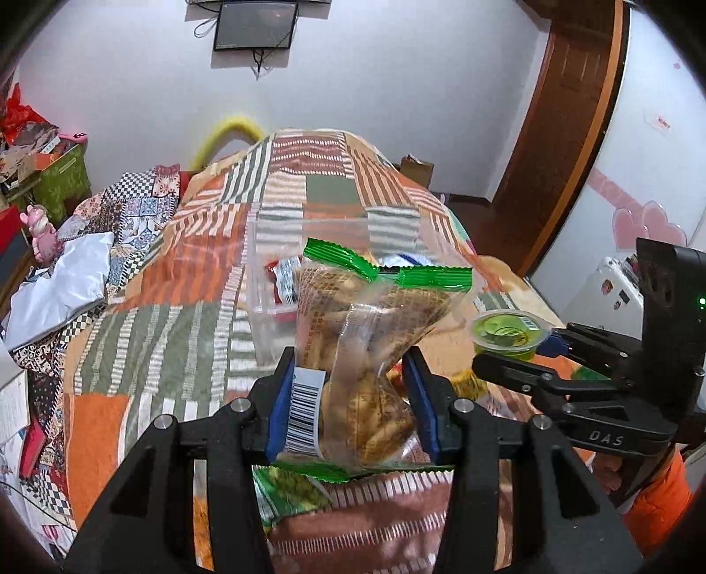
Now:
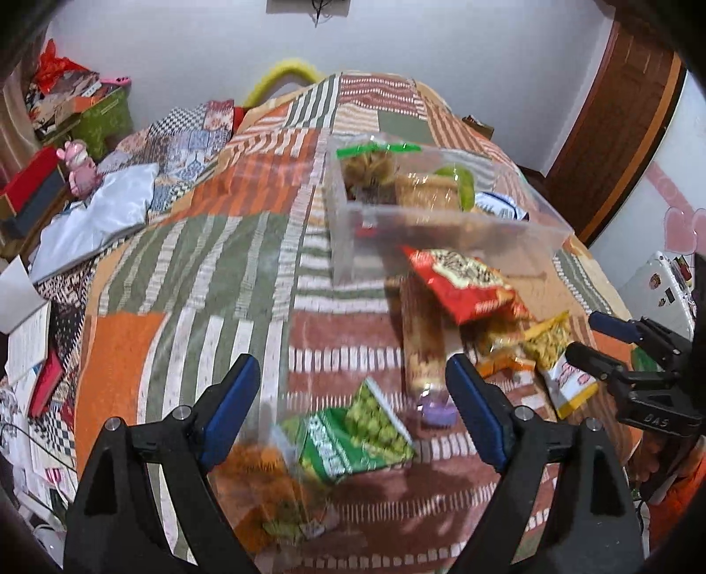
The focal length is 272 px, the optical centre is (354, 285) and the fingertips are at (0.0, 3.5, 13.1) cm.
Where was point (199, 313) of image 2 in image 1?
[155, 396]
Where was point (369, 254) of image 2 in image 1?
[285, 335]
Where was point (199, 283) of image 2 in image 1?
[152, 371]
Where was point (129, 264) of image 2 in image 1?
[94, 349]
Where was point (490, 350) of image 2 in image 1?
[400, 410]
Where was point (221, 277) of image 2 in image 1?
[169, 364]
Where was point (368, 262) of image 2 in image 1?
[285, 342]
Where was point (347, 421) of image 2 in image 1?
[270, 477]
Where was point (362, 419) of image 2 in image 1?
[281, 476]
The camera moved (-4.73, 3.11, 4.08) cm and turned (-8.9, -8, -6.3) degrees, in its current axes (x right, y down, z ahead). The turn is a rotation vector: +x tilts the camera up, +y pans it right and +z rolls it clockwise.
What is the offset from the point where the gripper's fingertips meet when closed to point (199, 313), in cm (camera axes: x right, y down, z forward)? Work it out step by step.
Match in image 1: (155, 396)
Lens distortion: too large to triangulate
Estimated depth ≈ 18.7 cm
Right of the camera ≈ -12.1 cm
Down from the camera ≈ 2.2 cm
Offset = (right, down, depth) - fingertips = (-12.1, 2.2, 18.7) - (0.0, 3.5, 13.1) = (-12.1, -1.3, 5.6) cm
Is that point where the fingertips would close? no
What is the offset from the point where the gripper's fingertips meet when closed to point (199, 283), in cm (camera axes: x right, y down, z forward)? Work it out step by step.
Match in image 1: (152, 371)
Lens distortion: too large to triangulate
Estimated depth ≈ 20.2 cm
Right of the camera ≈ -13.0 cm
Down from the camera ≈ -0.1 cm
Offset = (right, down, depth) - fingertips = (-13.0, -0.1, 20.2) - (0.0, 3.5, 13.1) = (-13.0, -3.6, 7.1) cm
Is that point where the fingertips would close? no
